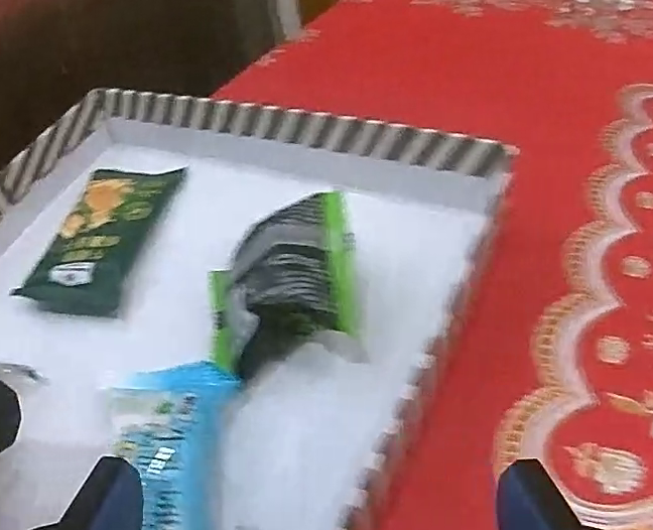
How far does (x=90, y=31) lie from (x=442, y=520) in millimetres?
509

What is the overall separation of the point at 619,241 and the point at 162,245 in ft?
0.649

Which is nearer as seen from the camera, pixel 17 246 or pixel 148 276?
pixel 148 276

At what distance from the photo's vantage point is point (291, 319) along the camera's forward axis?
201 mm

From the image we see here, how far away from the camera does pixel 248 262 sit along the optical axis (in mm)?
213

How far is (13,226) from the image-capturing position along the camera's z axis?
0.933 feet

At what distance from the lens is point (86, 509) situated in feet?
0.300

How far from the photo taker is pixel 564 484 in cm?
17.3

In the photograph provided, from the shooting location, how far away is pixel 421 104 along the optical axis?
32.9 centimetres

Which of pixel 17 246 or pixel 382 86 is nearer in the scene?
pixel 17 246

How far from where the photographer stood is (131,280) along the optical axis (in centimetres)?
25.6

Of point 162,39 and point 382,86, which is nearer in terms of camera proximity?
point 382,86

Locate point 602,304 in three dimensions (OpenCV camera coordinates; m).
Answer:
(0.105, 0.014, 0.219)

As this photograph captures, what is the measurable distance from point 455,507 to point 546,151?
0.186m

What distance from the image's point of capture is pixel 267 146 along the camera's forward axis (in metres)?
0.284

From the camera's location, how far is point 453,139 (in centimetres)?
23.7

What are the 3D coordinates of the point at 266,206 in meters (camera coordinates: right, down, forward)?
(-0.027, -0.027, 0.278)

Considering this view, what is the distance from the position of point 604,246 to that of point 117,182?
0.747 ft

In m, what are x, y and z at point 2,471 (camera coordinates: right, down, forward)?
(-0.119, 0.074, 0.197)

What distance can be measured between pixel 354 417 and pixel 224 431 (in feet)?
0.143

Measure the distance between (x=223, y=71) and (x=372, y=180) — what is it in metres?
0.479

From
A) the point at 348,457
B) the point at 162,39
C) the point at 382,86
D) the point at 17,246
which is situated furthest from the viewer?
the point at 162,39

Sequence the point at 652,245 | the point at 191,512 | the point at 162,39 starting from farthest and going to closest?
the point at 162,39 → the point at 652,245 → the point at 191,512
